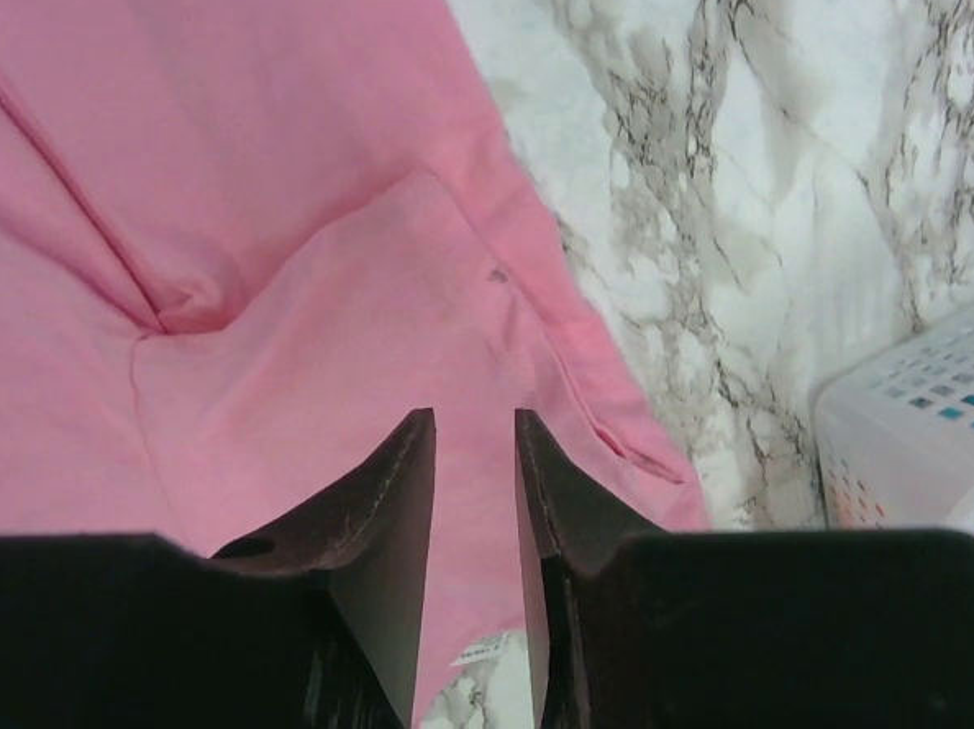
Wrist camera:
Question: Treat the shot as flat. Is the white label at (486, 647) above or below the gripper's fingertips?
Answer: Below

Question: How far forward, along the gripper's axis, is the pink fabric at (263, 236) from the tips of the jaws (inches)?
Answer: 2.9 in

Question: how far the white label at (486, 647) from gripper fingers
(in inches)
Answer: 8.2 in

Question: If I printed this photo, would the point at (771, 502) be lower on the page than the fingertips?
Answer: Yes

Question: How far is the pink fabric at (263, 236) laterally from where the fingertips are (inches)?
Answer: Left 2.6 in

